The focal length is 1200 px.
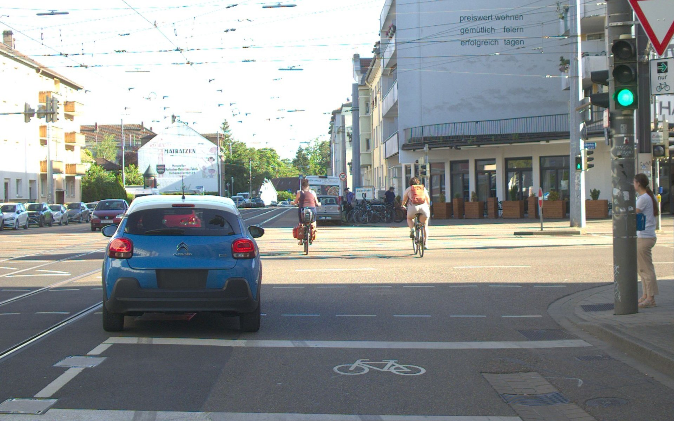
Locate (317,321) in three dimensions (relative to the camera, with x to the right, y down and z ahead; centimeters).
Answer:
(-21, 139, 1455)

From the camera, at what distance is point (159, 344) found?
39.6ft

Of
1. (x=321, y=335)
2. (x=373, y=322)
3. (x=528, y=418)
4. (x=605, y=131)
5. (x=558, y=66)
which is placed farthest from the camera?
(x=558, y=66)

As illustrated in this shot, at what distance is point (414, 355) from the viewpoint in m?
11.7

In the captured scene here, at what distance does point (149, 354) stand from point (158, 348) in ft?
1.42

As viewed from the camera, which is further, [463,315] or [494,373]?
[463,315]

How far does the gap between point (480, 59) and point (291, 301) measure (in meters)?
49.1

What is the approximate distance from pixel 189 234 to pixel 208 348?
1247mm

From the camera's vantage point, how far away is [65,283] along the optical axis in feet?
67.6

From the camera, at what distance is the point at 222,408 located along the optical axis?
885 cm

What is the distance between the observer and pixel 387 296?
17623 millimetres

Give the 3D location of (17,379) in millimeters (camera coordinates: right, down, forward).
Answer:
(-2616, 1421, 9912)

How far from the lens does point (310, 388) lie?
9674 millimetres

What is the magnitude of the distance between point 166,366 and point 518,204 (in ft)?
154

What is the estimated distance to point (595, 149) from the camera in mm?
48735

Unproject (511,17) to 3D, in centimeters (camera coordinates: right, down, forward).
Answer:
(950, -1005, 6445)

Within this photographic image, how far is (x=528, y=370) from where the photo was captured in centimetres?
1085

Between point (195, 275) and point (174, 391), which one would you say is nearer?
point (174, 391)

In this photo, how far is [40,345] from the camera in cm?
1181

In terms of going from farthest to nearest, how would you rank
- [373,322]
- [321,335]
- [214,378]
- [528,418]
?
[373,322], [321,335], [214,378], [528,418]

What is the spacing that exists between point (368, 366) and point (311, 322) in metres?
3.40

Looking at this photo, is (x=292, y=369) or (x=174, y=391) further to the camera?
(x=292, y=369)

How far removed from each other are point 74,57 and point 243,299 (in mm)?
21193
